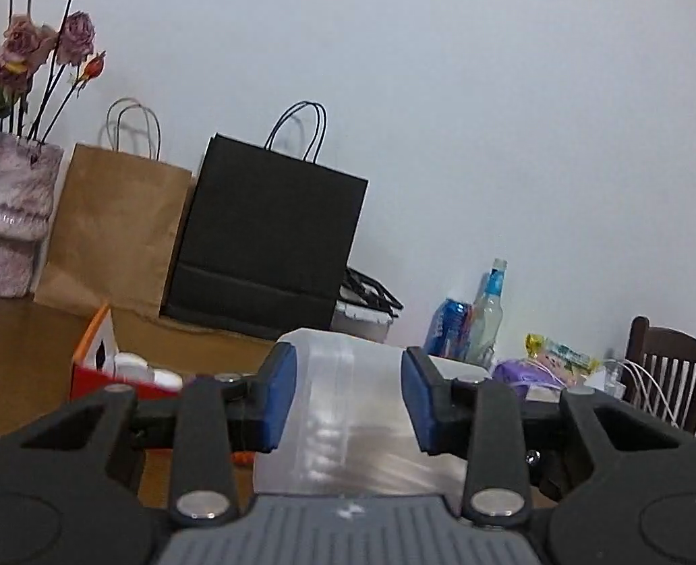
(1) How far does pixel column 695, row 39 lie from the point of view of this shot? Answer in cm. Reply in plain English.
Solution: I'd estimate 112.5 cm.
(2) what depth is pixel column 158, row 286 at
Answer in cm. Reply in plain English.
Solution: About 72.5 cm.
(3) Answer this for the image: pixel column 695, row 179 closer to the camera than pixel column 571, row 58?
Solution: no
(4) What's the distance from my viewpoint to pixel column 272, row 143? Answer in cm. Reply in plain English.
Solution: The depth is 82.3 cm.
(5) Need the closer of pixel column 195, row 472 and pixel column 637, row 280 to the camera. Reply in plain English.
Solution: The nearer one is pixel column 195, row 472.
